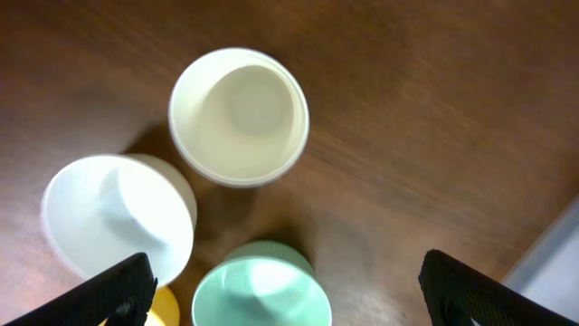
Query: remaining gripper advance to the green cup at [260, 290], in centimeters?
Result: 13.9 centimeters along the approach axis.
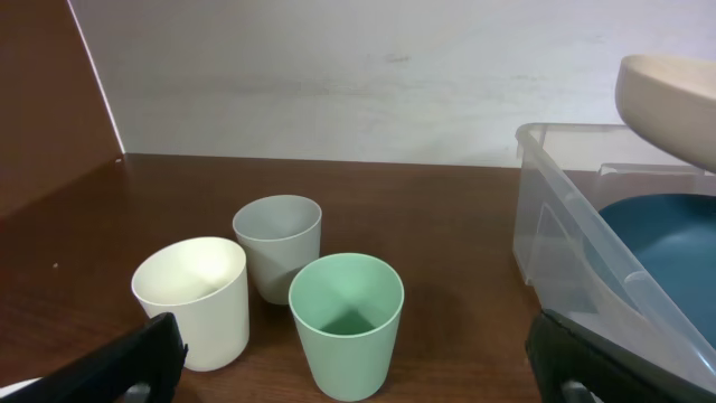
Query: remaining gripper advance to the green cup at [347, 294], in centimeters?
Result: 15.5 centimeters along the approach axis.
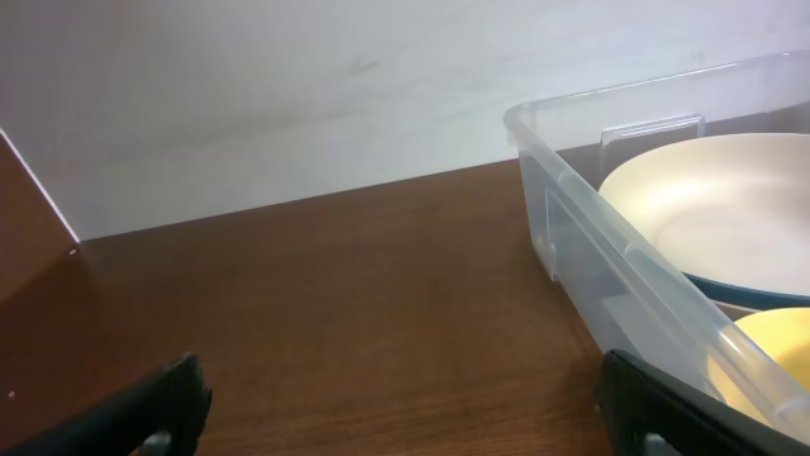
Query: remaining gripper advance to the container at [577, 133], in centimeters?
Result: 31.2 centimeters along the approach axis.
